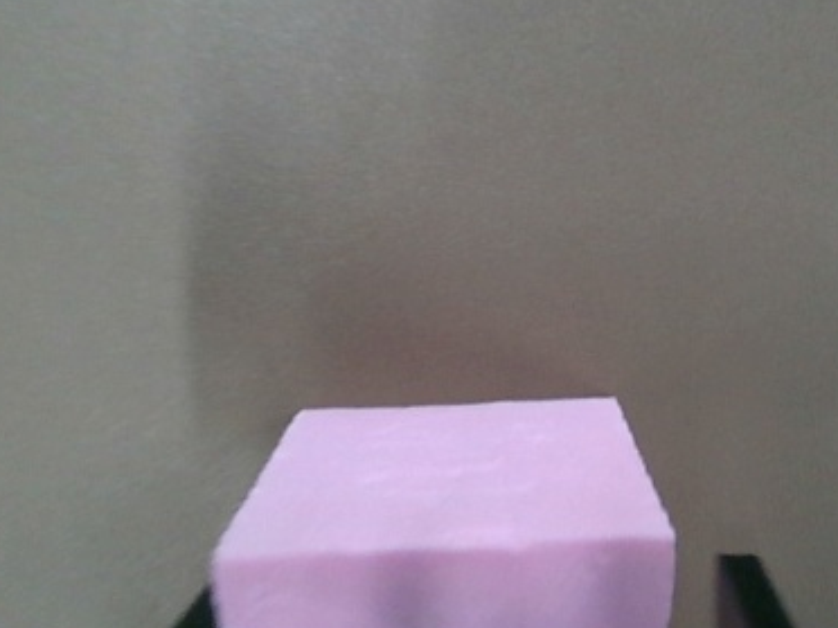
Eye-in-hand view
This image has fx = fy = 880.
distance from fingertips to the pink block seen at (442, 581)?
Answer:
Measured from the fingertips, the pink block seen at (442, 581) is 5.3 centimetres away.
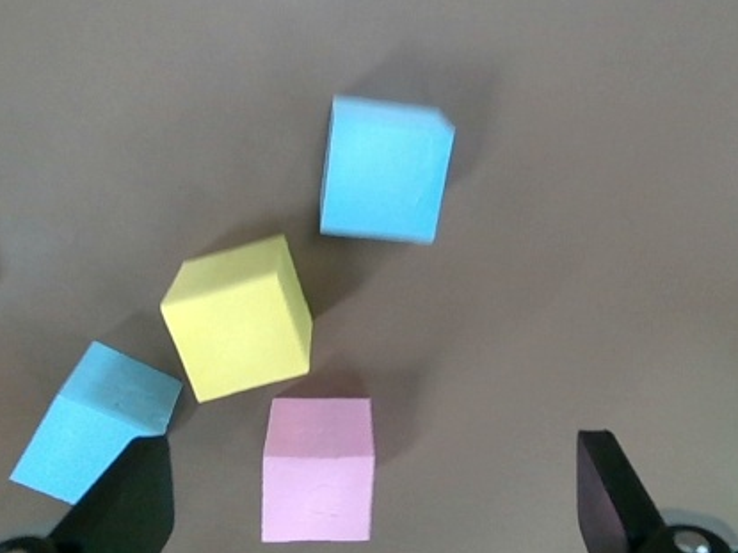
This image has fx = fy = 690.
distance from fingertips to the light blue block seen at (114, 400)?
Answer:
Measured from the fingertips, the light blue block seen at (114, 400) is 27.0 centimetres away.
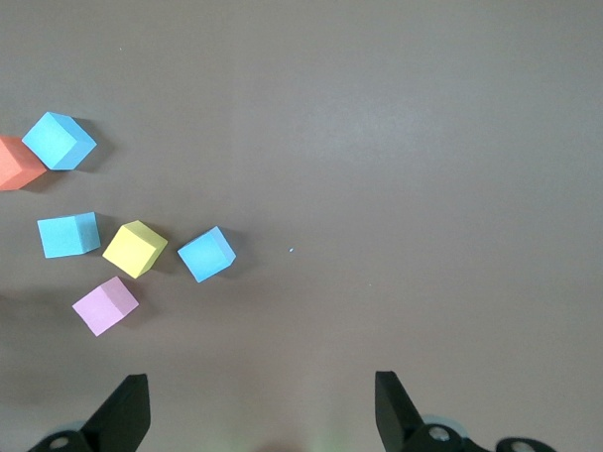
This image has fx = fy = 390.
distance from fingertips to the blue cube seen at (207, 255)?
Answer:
Measured from the fingertips, the blue cube seen at (207, 255) is 43.9 centimetres away.
